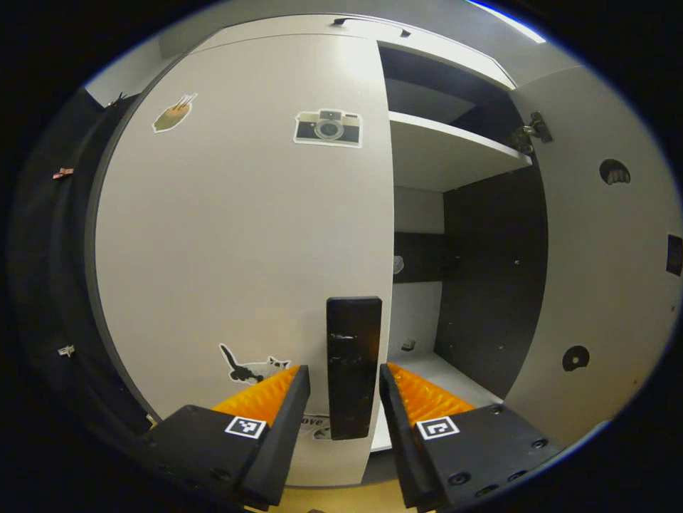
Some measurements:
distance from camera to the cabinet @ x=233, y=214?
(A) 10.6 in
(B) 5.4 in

(B)

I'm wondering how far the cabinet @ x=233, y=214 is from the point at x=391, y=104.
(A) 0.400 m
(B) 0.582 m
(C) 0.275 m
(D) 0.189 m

(A)

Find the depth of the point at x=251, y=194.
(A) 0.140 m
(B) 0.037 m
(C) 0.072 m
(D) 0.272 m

(A)

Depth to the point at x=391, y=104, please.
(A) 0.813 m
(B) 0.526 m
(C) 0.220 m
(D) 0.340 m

(D)

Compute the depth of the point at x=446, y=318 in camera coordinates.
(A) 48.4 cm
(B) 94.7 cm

(A)

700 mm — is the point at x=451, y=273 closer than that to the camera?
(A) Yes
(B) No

(A)

